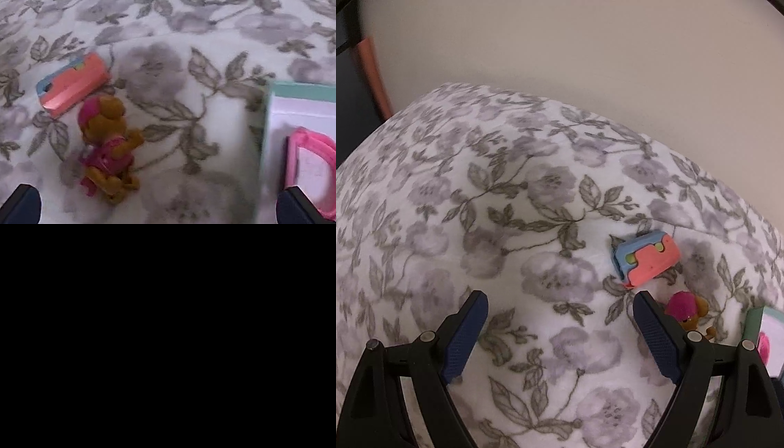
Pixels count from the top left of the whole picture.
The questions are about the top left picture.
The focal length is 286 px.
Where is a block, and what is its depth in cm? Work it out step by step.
Pixel: (75, 87)
Opposite edges: (41, 104), (105, 61)
Apparent size = √((105 − 41)² + (104 − 61)²) = 77 px
Physical size ≈ 7.1 cm
Depth = focal length × physical size ÷ apparent size = 286 × 7.1 ÷ 77 = 26.4 cm
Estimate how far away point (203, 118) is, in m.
0.223
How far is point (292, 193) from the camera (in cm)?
9.5
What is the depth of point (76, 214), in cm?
19.6
